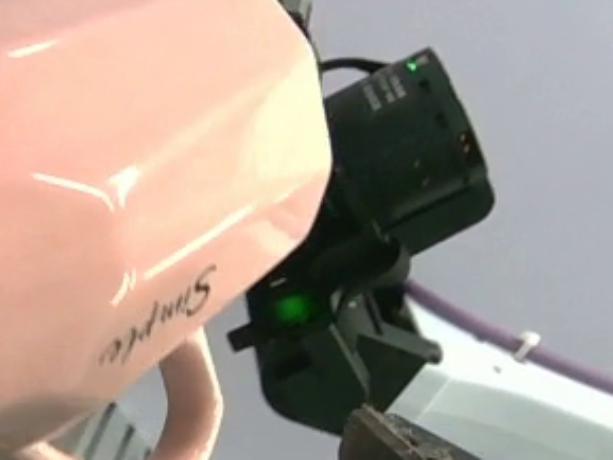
Q: Is pixel (365,420) farther from the camera than pixel (569,448), or is it the other way around?
A: pixel (569,448)
Q: I'd like the distance from the camera to pixel (531,302). (Unit: centimeters)
A: 79.1 cm
Q: Please determine how far apart pixel (569,448) and pixel (365,420) are. (Unit: centimeters)
A: 35.0 cm
Q: If you measured from the camera, would pixel (575,416) or pixel (71,414) be closer?
A: pixel (71,414)
